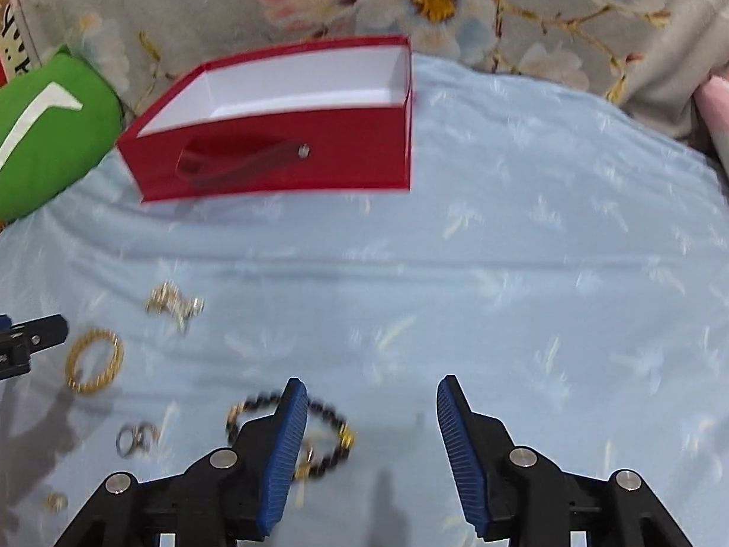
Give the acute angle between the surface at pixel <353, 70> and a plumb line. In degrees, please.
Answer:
6
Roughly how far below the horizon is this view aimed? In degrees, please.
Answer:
45
